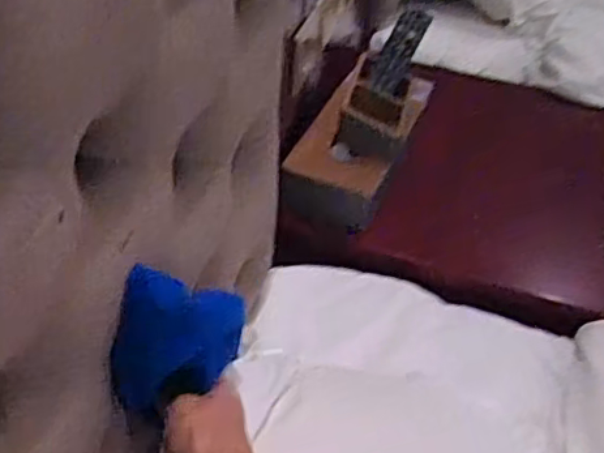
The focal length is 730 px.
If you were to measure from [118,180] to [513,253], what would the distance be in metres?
0.96

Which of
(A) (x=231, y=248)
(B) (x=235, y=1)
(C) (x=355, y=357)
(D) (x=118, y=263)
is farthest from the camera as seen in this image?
(C) (x=355, y=357)

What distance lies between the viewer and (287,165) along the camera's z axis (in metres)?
0.97

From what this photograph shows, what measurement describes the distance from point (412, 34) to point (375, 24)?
375 millimetres

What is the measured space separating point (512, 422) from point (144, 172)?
0.51 m

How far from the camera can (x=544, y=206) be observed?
126.8 cm

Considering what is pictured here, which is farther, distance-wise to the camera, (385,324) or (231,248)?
(385,324)

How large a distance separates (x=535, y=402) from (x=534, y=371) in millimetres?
56

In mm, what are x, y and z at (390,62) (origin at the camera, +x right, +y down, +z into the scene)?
(127, -236, 1062)

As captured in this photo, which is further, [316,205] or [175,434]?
[316,205]

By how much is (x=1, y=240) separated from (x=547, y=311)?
899 mm

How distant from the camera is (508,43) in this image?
1.47 metres

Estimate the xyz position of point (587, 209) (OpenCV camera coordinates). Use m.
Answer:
(0.449, -0.027, 1.178)

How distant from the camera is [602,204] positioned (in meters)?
1.17

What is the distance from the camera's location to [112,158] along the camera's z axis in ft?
1.35

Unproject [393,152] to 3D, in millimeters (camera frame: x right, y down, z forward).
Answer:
(125, -102, 1019)

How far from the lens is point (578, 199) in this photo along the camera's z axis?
1.21 metres

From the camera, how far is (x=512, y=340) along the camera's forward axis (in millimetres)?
912

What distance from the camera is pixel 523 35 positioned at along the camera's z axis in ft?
4.83

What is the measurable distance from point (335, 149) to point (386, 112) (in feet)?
0.28

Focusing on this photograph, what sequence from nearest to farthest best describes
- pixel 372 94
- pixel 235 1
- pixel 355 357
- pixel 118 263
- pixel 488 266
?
1. pixel 118 263
2. pixel 235 1
3. pixel 355 357
4. pixel 372 94
5. pixel 488 266

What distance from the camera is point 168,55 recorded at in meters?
0.45

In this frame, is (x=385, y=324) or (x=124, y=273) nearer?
(x=124, y=273)
